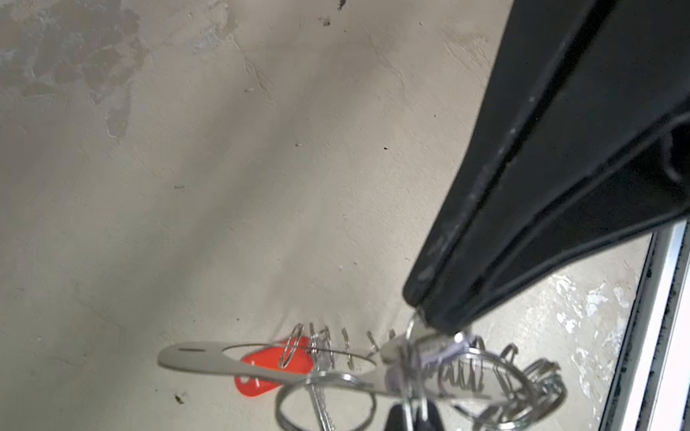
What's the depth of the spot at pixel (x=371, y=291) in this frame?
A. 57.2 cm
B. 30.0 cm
B
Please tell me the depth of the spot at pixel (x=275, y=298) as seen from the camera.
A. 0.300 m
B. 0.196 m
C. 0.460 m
A
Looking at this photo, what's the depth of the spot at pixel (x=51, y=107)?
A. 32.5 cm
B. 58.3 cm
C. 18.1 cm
A
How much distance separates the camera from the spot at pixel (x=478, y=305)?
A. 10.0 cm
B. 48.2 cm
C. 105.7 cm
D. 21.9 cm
A
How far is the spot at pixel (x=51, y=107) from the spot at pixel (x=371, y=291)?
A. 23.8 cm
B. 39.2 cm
A
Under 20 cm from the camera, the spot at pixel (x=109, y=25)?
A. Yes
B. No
B
